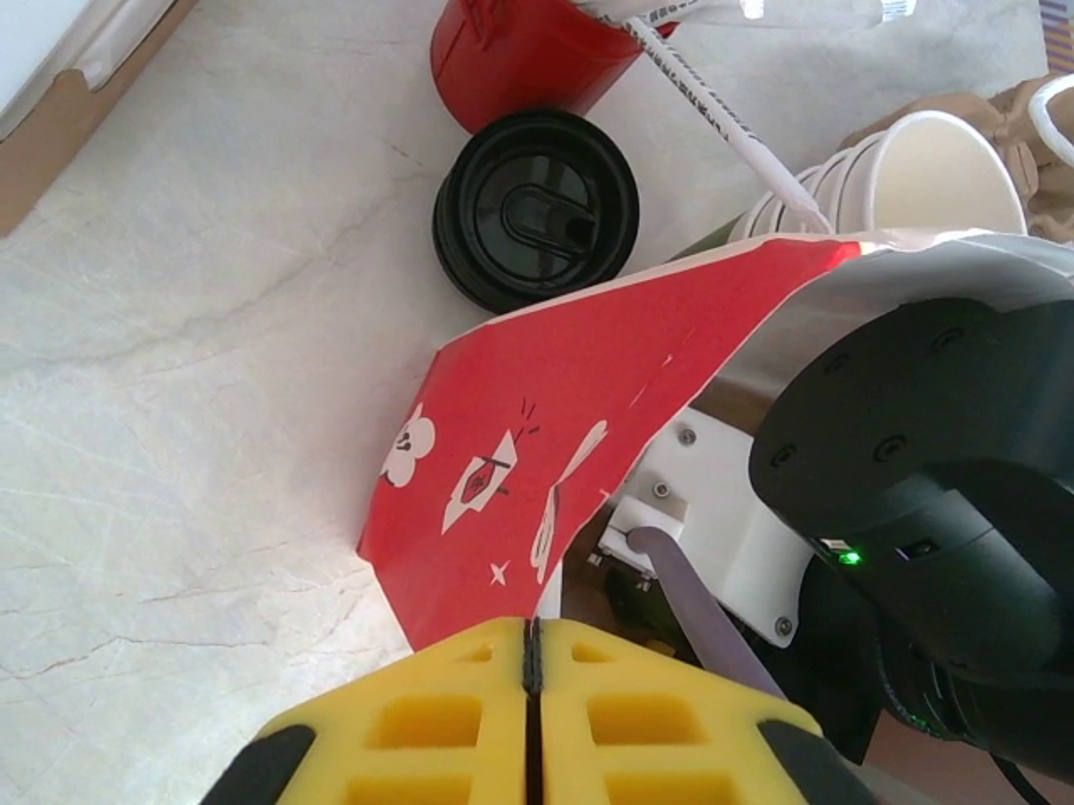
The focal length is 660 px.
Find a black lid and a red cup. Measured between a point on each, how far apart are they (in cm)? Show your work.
Black lid: pixel (534, 218), depth ≈ 31.7 cm
Red cup: pixel (509, 57), depth ≈ 28.7 cm
Difference across the image ≈ 6.4 cm
Depth difference = 31.7 − 28.7 = 3.0 cm
Distance = √(difference across the image² + depth difference²) = √(6.4² + 3.0²) = 7.1 cm
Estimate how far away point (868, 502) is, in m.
0.114
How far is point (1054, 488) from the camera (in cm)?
9.3
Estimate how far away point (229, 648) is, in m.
0.288
